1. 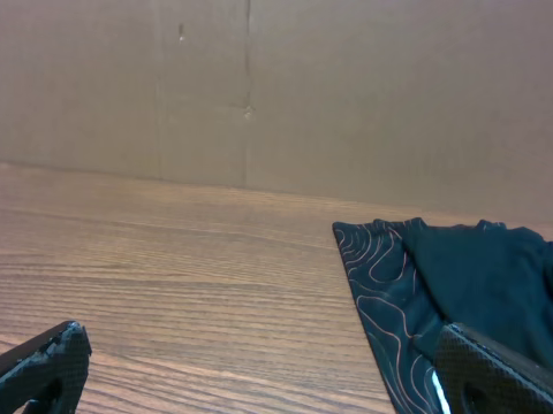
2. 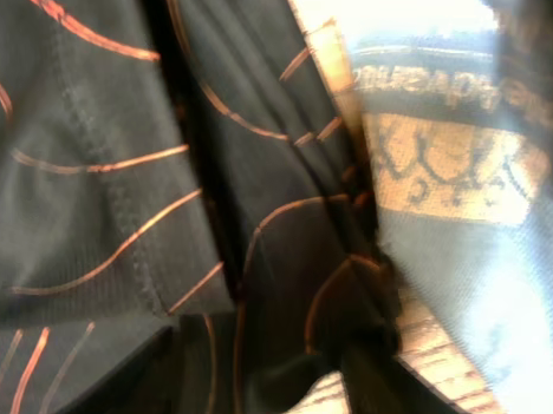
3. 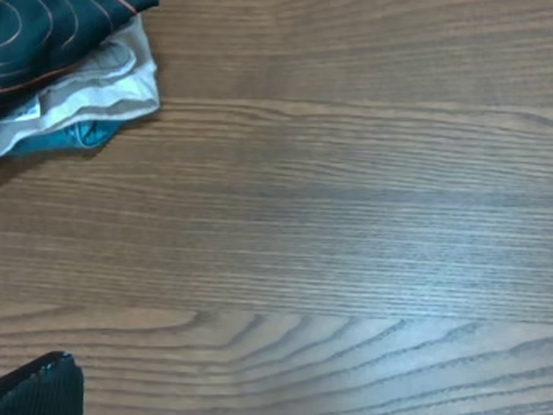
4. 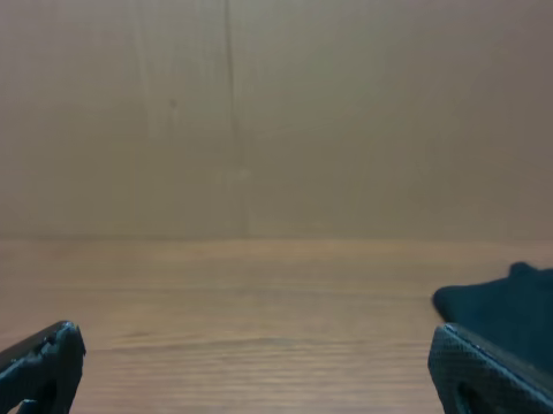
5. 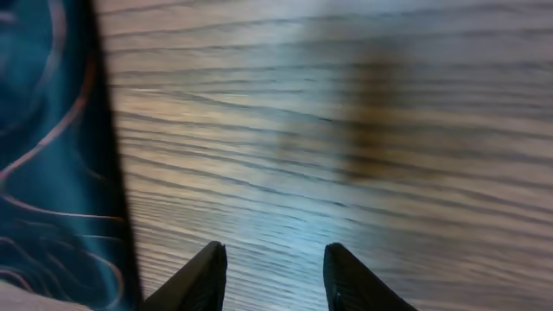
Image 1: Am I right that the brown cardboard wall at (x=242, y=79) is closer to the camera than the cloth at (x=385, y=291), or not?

nope

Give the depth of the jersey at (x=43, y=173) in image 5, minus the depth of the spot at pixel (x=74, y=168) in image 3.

-25.3 centimetres

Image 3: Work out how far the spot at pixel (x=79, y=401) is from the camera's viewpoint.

around 10.2 centimetres

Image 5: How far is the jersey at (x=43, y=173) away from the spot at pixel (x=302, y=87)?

around 13.9 centimetres

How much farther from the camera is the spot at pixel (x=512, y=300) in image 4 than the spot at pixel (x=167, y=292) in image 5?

38.5 centimetres

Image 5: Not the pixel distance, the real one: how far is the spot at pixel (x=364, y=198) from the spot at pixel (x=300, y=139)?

around 3.7 centimetres

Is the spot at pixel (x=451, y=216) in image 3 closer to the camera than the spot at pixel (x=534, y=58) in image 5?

nope

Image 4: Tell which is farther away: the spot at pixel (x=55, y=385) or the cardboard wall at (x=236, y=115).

the cardboard wall at (x=236, y=115)

